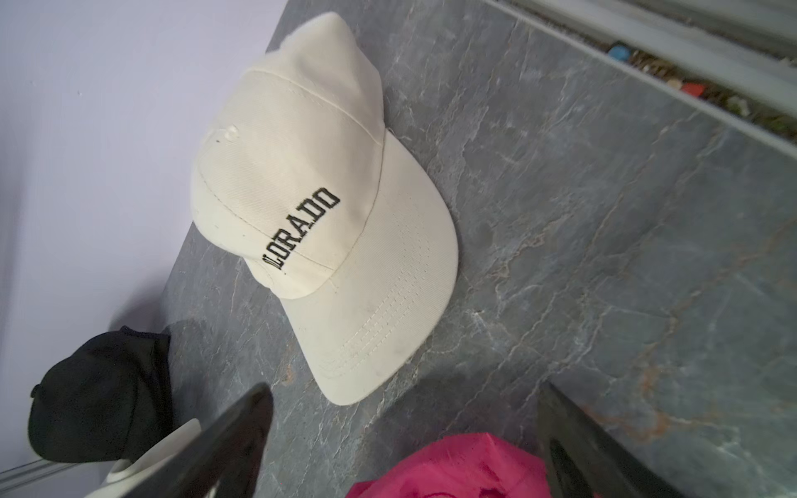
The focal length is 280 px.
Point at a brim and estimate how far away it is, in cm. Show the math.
Pixel: (363, 322)
Opposite edges: (316, 380), (435, 188)
Size in pixels = √((435 - 316)² + (380 - 188)²) = 226 px
Actual size ≈ 16.8 cm
Depth = focal length · actual size / size in pixels = 280 · 16.8 / 226 = 20.8 cm
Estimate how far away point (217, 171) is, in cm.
16.0
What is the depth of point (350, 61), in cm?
17.4
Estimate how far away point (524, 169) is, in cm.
15.1
